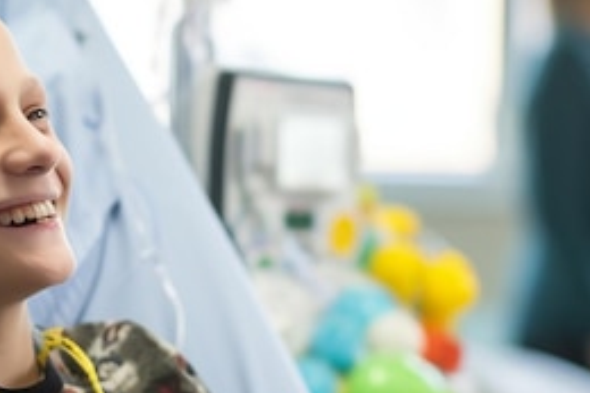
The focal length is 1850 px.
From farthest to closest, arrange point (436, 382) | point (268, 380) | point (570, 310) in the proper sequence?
point (570, 310), point (436, 382), point (268, 380)

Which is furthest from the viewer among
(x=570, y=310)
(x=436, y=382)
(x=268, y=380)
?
(x=570, y=310)

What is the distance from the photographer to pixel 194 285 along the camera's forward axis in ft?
6.03

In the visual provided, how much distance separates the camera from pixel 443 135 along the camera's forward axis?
16.6 feet

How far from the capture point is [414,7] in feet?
16.5

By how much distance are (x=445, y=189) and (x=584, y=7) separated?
2.97 feet

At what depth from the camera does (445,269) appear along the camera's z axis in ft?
8.79

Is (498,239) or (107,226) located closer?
(107,226)

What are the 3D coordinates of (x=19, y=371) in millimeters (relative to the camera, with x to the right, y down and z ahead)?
(-222, 140, 1477)

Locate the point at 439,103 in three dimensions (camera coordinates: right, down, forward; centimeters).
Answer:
(39, -25, 505)

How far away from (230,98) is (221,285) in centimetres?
57

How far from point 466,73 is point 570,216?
2.65ft

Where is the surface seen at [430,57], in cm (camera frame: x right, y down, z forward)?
(36, -37, 504)

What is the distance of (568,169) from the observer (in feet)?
14.2

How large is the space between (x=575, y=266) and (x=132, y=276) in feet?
8.71

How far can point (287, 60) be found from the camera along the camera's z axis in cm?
476

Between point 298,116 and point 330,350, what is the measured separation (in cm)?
31

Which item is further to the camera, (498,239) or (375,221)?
(498,239)

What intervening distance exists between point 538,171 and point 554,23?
0.36 meters

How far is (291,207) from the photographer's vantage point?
2.44 m

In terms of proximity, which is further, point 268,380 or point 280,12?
point 280,12

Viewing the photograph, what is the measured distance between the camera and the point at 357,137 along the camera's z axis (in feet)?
8.36

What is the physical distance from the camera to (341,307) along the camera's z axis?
241cm
